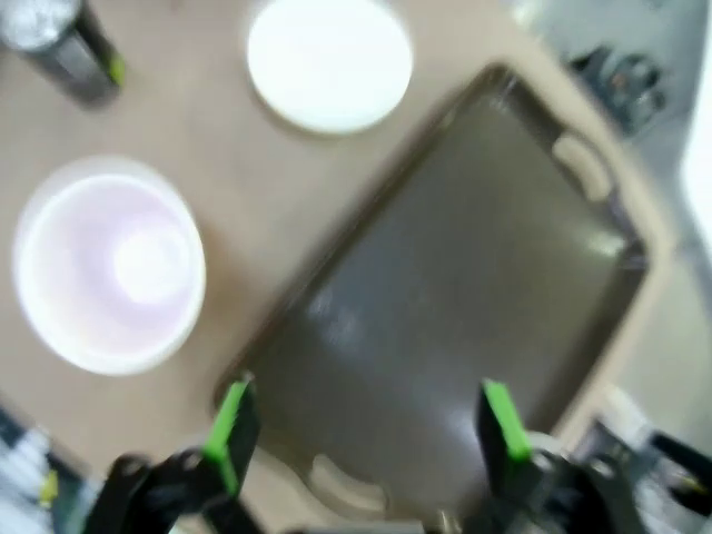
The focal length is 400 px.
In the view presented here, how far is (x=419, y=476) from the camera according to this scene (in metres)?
0.336

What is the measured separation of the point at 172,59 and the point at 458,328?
1.053 ft

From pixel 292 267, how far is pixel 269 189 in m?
0.060

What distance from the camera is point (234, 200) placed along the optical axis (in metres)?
0.280

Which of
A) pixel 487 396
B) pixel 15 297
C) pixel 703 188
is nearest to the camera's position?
pixel 487 396

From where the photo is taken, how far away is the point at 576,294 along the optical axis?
1.213ft

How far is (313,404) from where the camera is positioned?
0.994 ft

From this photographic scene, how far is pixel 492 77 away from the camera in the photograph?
12.51 inches

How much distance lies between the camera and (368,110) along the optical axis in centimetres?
26.2

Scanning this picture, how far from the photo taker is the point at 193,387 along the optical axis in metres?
0.280

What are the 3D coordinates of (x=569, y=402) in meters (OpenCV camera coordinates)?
(0.208, 0.126, 0.355)

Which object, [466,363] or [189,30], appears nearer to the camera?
[189,30]

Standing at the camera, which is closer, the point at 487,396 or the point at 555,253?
the point at 487,396

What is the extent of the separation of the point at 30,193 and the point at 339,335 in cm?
27.3

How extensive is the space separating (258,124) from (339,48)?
0.083 metres

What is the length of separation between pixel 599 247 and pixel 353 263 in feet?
0.882

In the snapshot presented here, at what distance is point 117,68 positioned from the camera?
0.229 meters

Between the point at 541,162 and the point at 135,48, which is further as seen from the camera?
the point at 541,162

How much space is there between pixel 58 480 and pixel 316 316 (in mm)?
381

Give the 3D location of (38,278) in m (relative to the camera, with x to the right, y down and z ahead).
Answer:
(-0.165, 0.001, 0.159)

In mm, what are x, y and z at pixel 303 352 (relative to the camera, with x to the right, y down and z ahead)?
(-44, 57, 298)

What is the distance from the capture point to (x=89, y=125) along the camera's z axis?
0.245 m

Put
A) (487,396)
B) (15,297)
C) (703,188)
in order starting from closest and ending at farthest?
(487,396), (15,297), (703,188)
